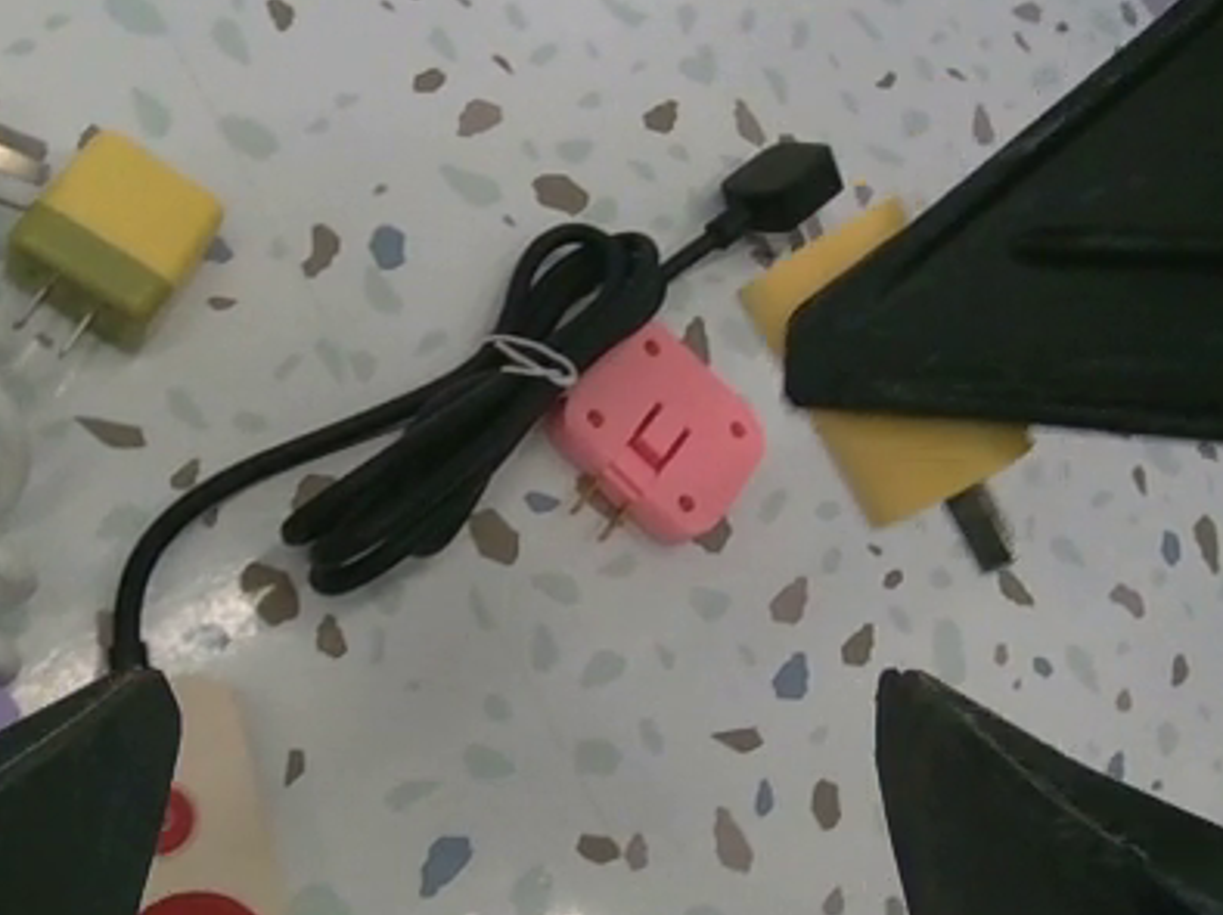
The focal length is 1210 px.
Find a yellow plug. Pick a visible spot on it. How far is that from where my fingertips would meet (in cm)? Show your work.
Where the fingertips would meet: at (520, 694), depth ≈ 14.8 cm
Yellow plug: at (110, 243), depth ≈ 31.6 cm
Forward = object depth − fingertip depth = 31.6 − 14.8 = 16.8 cm
Right of the fingertips ≈ -11.7 cm
Down from the fingertips ≈ -9.0 cm
Distance = √(forward² + right² + down²) = √(16.8² + (-11.7)² + (-9.0)²) = 22.4 cm
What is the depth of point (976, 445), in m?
0.17
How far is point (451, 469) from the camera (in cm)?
32.0
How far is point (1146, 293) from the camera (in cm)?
15.4
